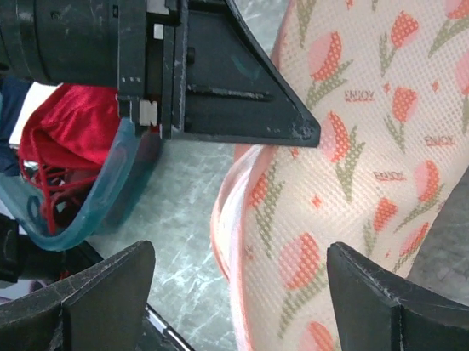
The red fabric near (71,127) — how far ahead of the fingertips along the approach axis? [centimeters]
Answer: 26.5 centimeters
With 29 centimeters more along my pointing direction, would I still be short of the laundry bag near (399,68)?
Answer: no
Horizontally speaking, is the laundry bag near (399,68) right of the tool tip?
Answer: yes
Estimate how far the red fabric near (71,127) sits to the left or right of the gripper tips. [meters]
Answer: left by 0.212 meters
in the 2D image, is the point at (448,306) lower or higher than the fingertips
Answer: lower
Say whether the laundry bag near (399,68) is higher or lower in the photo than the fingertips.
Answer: higher
